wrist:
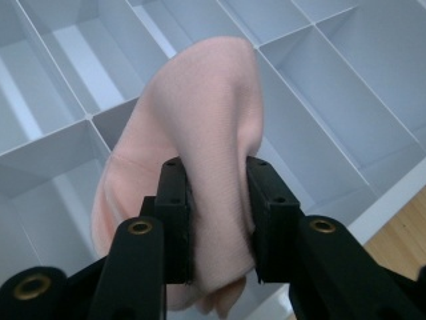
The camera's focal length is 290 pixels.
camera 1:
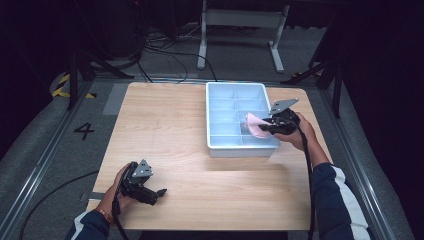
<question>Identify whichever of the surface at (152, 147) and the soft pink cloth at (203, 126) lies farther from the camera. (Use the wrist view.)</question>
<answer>the surface at (152, 147)</answer>
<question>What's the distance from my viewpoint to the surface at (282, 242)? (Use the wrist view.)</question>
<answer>0.075 m</answer>
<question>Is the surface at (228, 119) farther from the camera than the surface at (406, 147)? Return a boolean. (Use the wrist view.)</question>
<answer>false</answer>
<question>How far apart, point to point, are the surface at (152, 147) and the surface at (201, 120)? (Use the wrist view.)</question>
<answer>0.029 m</answer>
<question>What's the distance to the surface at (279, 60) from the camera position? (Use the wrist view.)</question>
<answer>0.239 m</answer>
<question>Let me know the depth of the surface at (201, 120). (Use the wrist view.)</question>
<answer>0.084 m</answer>
